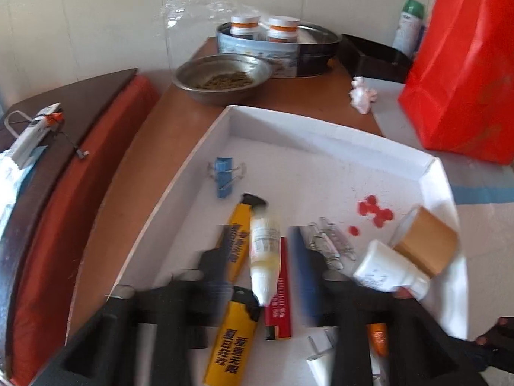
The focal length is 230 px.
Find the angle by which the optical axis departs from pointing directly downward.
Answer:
37 degrees.
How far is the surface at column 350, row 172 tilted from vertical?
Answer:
89 degrees.
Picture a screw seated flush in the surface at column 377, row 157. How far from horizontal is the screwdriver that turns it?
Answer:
8 degrees.
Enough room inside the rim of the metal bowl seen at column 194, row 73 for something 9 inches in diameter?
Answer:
No.
